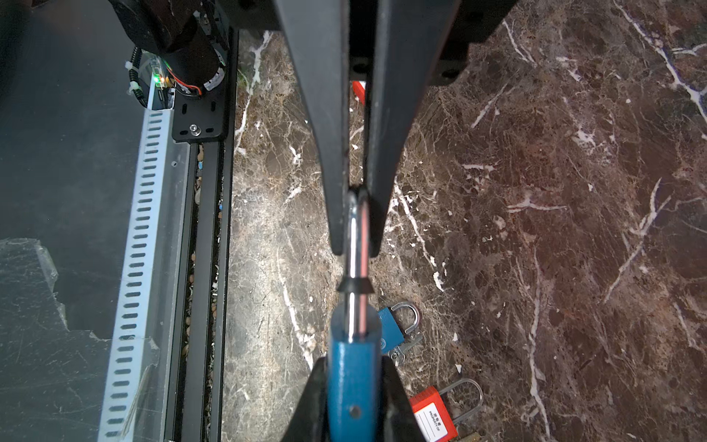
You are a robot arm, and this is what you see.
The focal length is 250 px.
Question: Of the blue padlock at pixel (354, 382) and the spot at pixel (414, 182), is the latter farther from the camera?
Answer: yep

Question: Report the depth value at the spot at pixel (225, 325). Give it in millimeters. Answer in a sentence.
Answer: From the viewpoint of this photo, the spot at pixel (225, 325) is 285 mm away.

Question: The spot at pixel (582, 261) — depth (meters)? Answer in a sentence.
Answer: The spot at pixel (582, 261) has a depth from the camera of 0.286 m.

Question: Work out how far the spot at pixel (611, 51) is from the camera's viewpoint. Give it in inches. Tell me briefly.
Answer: The spot at pixel (611, 51) sits 13.8 in from the camera.

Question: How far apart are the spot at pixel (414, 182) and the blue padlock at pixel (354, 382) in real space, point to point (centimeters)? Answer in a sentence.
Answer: A string stretched from the spot at pixel (414, 182) to the blue padlock at pixel (354, 382) would measure 28.0 cm.

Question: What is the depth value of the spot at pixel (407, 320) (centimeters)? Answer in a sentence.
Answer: The camera is separated from the spot at pixel (407, 320) by 27.8 cm.

